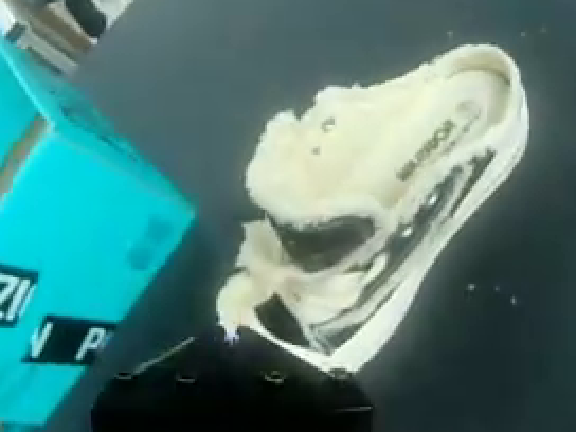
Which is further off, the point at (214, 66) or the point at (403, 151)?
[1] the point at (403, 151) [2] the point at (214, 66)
2

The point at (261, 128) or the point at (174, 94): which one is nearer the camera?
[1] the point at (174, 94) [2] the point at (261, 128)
2

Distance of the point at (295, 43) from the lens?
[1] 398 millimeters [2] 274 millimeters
1

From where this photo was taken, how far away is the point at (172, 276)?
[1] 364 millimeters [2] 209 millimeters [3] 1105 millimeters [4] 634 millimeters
1

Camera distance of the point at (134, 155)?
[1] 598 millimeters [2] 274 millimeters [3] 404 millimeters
3

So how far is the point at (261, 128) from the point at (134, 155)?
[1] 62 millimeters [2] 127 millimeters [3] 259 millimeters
2

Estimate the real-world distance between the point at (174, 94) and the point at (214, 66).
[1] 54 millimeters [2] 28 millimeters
1

